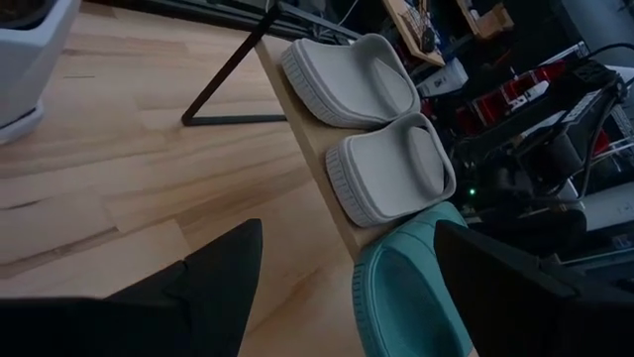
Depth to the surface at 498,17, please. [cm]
366.4 centimetres

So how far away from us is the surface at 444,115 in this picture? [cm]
389.0 centimetres

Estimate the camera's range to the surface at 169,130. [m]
0.350 metres

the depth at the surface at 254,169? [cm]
42.1 centimetres

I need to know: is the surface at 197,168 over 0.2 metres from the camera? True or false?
True

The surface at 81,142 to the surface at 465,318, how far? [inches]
12.7 inches

